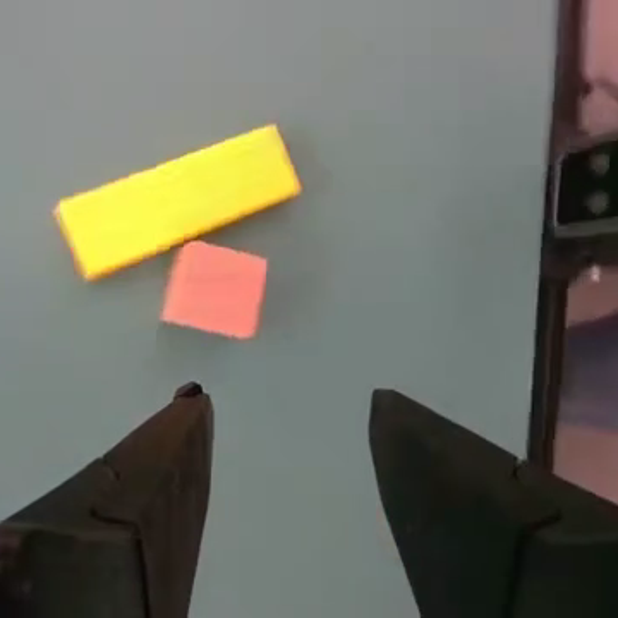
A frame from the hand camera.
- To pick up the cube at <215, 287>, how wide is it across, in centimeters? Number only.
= 4
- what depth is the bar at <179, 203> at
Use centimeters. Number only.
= 21
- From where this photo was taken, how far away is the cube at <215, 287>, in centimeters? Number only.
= 20
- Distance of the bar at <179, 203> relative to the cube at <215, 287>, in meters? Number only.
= 0.03
